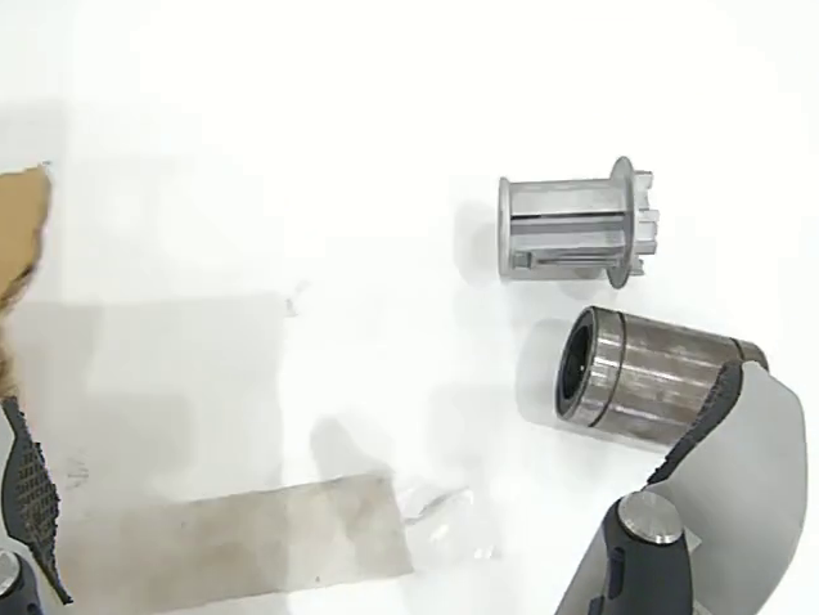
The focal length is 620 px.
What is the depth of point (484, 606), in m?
0.276
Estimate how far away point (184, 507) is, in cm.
29.4
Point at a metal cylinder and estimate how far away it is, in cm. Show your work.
Position in the image: (633, 376)
Edges: (645, 439), (672, 324)
Size in pixels = √((672 − 645)² + (439 − 324)²) = 118 px
Actual size ≈ 4.9 cm
Distance = focal length × actual size / size in pixels = 620 × 4.9 / 118 = 25.7 cm
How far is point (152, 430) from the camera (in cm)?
30.1
